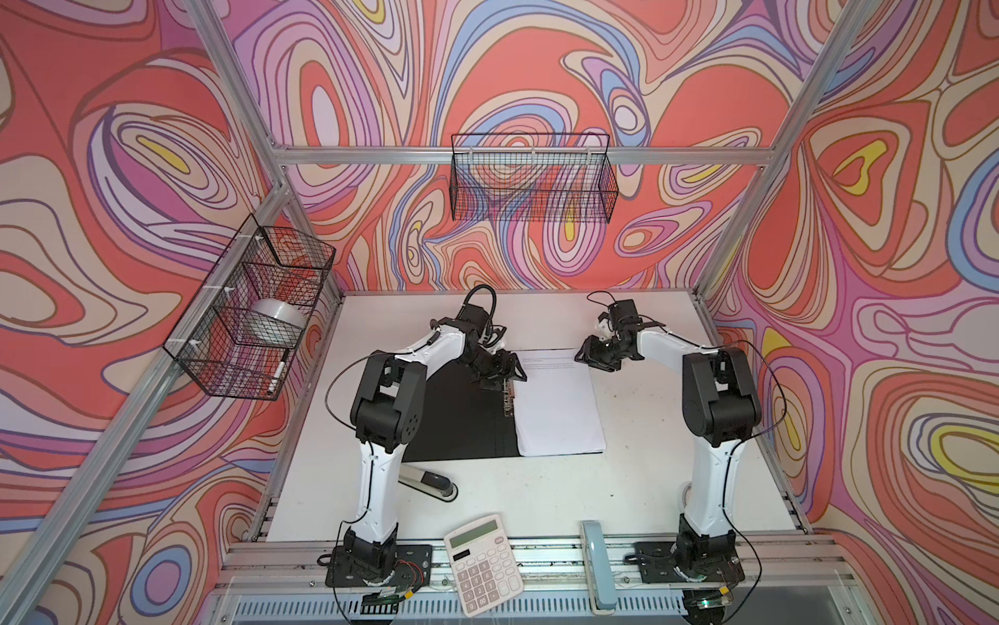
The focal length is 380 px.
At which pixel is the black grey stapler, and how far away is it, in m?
(437, 486), 0.794 m
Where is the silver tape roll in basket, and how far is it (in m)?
(273, 321), 0.716 m
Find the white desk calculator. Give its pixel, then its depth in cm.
(485, 569), 72.8 cm
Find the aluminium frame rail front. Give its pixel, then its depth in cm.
(796, 587), 74.8 cm
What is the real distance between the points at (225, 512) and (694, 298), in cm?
137.0
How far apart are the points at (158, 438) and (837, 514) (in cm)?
126.0
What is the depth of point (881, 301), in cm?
67.6
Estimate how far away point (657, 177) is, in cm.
100.2
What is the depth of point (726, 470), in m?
0.598
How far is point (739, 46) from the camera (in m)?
0.777
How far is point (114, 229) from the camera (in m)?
0.552
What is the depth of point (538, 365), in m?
1.057
